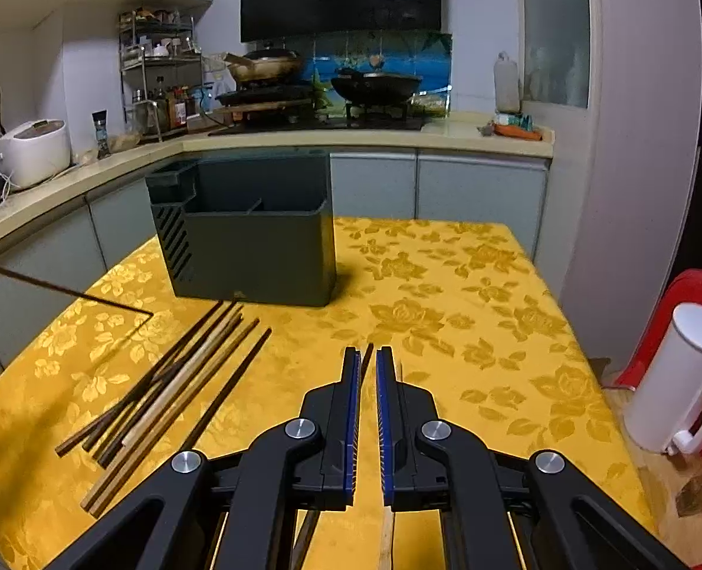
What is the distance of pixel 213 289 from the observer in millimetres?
417

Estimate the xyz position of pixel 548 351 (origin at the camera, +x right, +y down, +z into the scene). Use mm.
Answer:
(194, 68, 318)

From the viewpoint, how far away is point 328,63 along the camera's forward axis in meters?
1.35

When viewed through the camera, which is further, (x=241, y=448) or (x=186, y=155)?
(x=186, y=155)

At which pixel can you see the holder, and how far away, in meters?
(253, 253), 0.380 meters

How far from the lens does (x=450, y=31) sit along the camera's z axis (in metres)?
1.16

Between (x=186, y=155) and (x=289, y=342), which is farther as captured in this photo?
(x=186, y=155)

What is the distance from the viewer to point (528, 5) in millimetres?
950

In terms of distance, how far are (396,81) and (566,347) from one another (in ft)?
3.31

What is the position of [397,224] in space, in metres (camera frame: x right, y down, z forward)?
(0.080, -0.104, 0.614)

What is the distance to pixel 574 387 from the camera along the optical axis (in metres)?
0.27

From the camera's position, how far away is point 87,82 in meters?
0.94

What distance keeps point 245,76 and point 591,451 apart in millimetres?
1369

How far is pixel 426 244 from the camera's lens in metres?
0.54

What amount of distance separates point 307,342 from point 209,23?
1.75 meters

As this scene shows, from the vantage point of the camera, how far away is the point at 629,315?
0.74 metres

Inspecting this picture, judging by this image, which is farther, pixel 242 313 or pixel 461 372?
pixel 242 313

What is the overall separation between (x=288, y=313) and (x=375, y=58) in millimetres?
1073
